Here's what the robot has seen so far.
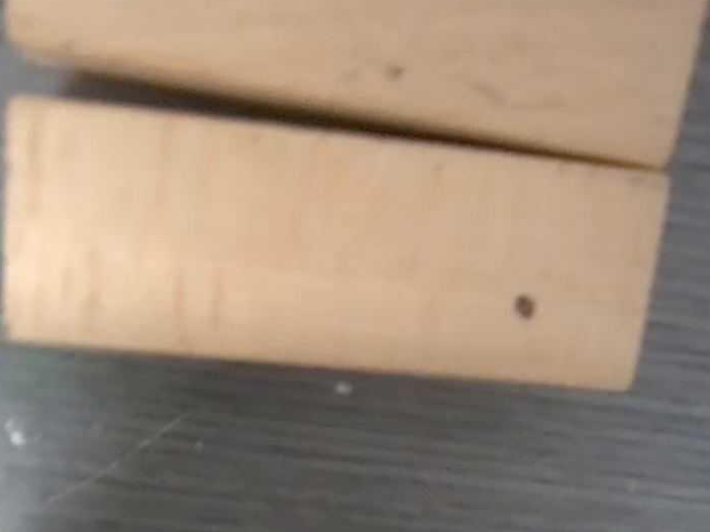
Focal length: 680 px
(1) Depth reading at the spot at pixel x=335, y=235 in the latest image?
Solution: Roughly 8 cm
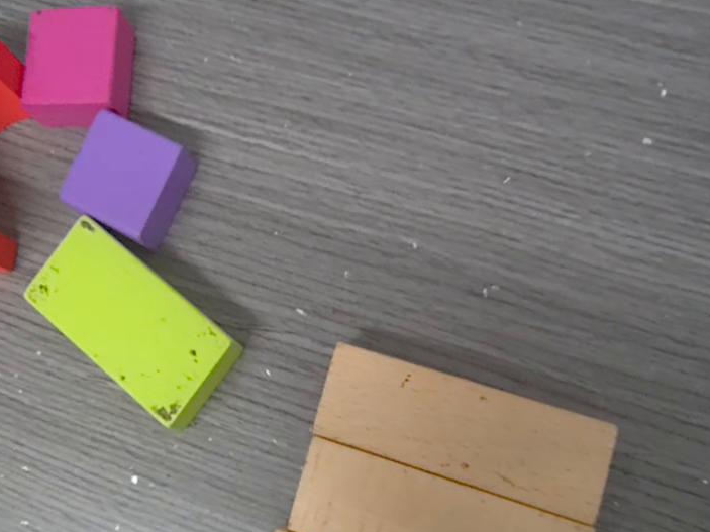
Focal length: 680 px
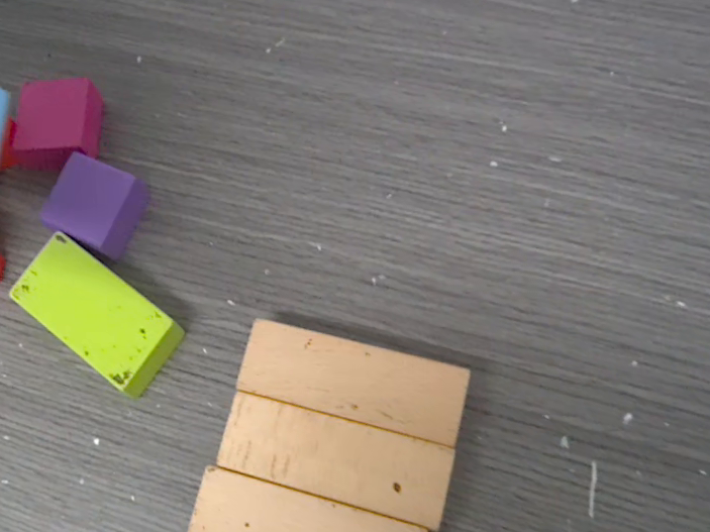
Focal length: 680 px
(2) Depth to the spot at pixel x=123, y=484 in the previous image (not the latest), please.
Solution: Roughly 19 cm
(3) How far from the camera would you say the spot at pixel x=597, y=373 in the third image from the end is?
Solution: Roughly 8 cm
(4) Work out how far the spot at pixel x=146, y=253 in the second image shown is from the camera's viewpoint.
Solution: Roughly 21 cm
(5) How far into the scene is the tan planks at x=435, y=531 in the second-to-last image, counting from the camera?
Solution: Roughly 17 cm
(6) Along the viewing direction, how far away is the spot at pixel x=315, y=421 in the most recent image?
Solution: Roughly 22 cm
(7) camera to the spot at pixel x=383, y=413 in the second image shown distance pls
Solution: Roughly 18 cm
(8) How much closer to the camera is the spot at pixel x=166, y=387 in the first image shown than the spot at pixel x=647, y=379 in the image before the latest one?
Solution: 10 cm
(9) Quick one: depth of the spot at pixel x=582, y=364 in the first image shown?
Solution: Roughly 8 cm
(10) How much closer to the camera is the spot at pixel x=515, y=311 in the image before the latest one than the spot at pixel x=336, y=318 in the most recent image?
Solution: 5 cm
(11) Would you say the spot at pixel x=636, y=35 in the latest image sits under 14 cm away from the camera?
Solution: No
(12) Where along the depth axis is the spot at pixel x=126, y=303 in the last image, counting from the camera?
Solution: Roughly 24 cm
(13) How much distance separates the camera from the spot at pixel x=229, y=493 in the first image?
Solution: Roughly 9 cm
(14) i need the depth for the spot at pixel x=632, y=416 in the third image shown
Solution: Roughly 23 cm
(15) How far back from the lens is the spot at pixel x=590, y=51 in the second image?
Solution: Roughly 21 cm
